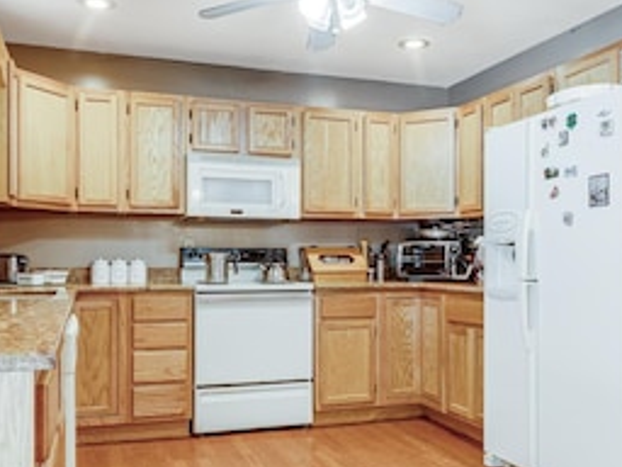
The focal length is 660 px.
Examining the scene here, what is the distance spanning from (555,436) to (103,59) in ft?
11.4

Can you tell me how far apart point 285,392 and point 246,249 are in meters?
1.11

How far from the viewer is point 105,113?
405 centimetres

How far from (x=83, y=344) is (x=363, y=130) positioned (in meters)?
2.34

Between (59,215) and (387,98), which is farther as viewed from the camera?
(387,98)

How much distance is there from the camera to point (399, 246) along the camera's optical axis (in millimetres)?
4870

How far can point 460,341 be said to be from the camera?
3.91 meters

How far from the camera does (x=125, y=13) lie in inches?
144

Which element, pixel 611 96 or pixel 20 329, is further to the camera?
pixel 611 96

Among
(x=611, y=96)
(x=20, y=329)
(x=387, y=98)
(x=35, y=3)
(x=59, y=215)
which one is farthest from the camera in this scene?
(x=387, y=98)

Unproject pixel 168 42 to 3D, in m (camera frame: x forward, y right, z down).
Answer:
(4.14, -0.90, -1.18)

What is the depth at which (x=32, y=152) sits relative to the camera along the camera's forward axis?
12.4 feet

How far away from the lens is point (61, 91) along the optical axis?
12.8ft

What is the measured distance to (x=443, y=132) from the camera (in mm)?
4629

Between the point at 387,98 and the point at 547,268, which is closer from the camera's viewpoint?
the point at 547,268

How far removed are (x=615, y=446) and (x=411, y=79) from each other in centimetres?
326

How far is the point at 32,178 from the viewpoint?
12.4 feet

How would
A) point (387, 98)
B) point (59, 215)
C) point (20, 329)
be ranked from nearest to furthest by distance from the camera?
point (20, 329), point (59, 215), point (387, 98)

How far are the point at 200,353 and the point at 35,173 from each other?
1426mm

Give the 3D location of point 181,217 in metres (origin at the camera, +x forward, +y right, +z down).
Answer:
(4.44, -0.89, -0.10)

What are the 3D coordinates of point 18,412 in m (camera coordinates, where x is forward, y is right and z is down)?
(1.07, -0.49, 0.30)

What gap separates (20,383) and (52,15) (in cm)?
315

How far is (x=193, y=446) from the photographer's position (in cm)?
366
